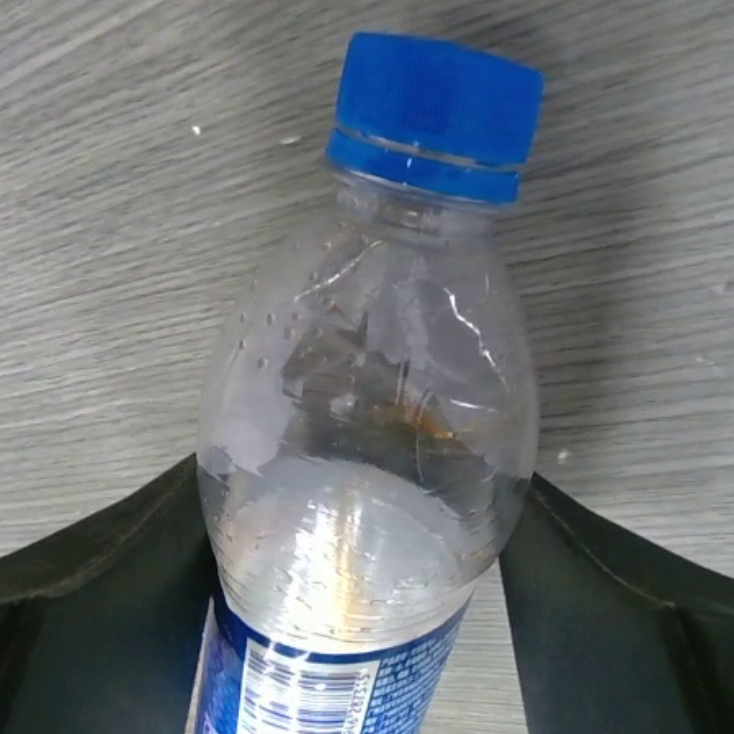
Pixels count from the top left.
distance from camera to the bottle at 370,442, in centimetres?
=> Somewhere near 10.4 centimetres.
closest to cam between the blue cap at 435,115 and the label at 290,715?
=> Pretty sure it's the blue cap.
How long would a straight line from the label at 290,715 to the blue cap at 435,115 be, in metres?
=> It comes to 0.107 metres.
